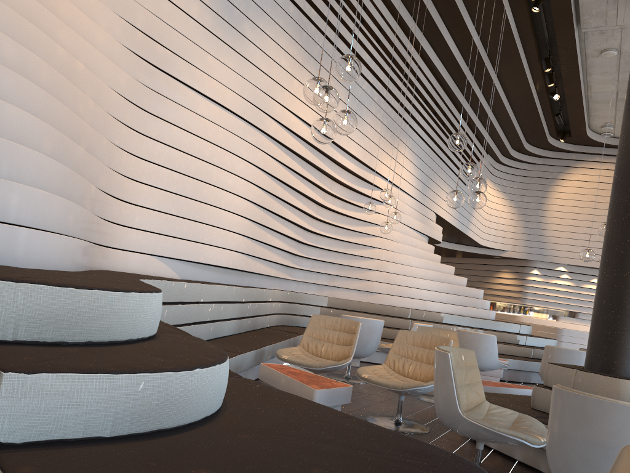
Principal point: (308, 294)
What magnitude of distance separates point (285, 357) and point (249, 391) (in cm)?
257

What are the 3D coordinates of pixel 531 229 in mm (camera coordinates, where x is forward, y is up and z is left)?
(15408, 1868, -6339)

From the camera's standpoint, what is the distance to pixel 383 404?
5205 millimetres

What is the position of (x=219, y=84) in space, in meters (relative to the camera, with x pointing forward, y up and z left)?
(4.85, 1.88, 0.79)

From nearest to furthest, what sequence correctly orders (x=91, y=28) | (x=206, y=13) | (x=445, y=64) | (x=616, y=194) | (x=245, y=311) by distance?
(x=91, y=28) → (x=616, y=194) → (x=206, y=13) → (x=245, y=311) → (x=445, y=64)

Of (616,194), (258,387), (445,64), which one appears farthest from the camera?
(445,64)

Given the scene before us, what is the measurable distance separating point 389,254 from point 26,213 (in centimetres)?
710

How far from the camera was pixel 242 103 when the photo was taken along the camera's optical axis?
517 centimetres

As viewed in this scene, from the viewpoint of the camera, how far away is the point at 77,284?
1.61 metres

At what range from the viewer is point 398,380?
451 centimetres

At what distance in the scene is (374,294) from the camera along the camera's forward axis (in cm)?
886

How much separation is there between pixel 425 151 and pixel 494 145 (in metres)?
5.03

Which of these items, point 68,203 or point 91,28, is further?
point 91,28

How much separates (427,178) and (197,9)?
21.7 ft

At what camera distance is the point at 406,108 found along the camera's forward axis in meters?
8.93

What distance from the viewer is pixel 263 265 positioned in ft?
21.6

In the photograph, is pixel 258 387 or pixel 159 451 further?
pixel 258 387

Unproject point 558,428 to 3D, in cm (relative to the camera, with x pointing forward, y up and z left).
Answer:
(218, -54, -101)

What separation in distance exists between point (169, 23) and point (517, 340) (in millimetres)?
7505

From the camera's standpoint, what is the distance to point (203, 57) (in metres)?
4.64

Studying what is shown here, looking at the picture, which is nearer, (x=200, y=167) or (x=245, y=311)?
(x=200, y=167)

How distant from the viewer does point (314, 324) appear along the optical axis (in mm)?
5230

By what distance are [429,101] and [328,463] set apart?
380 inches
